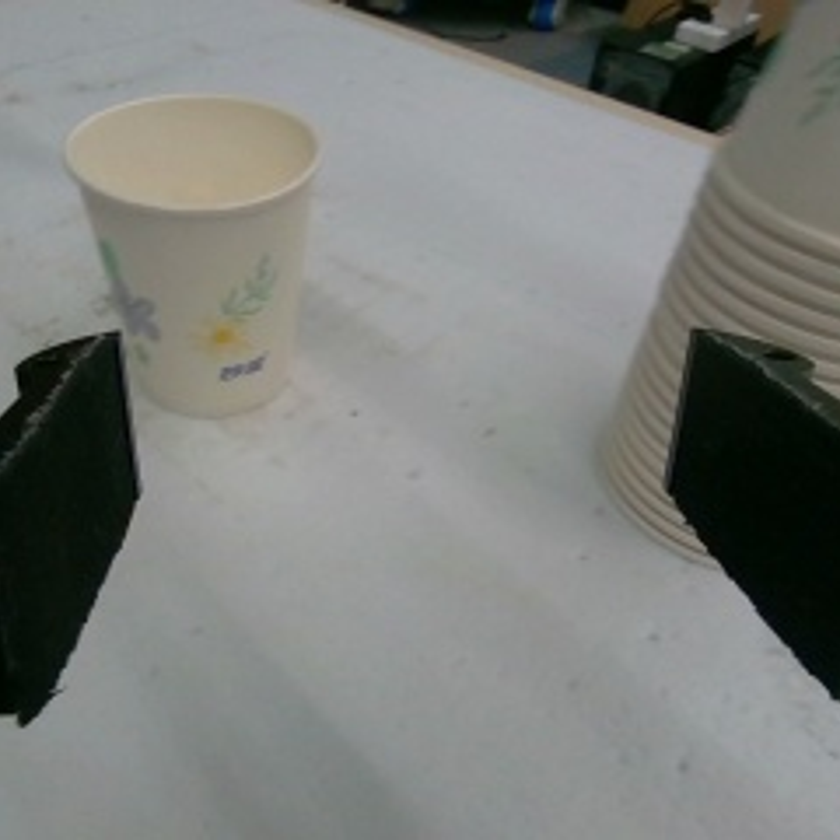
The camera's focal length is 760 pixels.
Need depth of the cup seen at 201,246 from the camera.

20 cm

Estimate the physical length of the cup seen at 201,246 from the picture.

10 cm

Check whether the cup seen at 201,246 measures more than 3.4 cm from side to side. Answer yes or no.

yes

